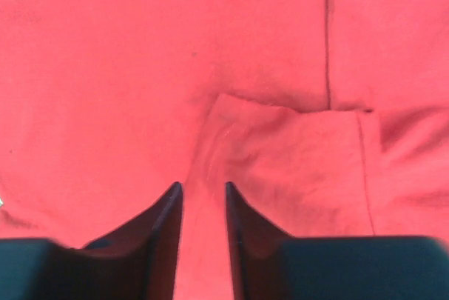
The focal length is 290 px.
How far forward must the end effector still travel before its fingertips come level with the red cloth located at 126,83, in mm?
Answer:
Approximately 59 millimetres
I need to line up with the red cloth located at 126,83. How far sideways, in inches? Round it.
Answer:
2 inches left
